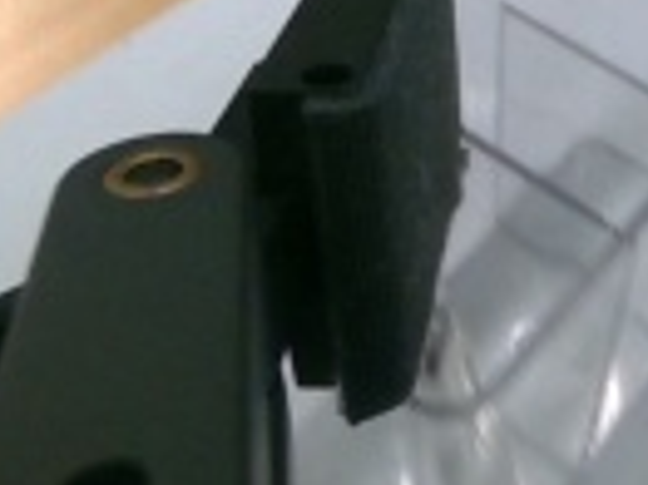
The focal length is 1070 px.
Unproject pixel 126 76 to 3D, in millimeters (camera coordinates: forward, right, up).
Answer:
(320, -54, 47)

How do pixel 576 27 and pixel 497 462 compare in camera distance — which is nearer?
pixel 497 462

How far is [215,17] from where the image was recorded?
0.330 m

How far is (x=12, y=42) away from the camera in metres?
0.358

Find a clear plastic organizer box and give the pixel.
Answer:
(581, 230)

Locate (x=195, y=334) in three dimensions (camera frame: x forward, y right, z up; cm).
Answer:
(6.9, -0.7, -0.5)

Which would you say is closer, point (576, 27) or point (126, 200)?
point (126, 200)

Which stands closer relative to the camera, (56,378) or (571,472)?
(56,378)

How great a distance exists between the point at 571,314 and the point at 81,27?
0.247 m

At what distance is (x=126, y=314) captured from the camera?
7.1 cm

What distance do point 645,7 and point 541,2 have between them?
0.028 m

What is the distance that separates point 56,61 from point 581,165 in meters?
0.193

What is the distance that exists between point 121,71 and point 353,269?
0.803 feet

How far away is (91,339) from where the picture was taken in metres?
0.070

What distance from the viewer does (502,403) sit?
5.91 inches

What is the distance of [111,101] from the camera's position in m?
0.316

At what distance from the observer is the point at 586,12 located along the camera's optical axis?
0.239m

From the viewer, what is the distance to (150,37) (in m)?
0.328
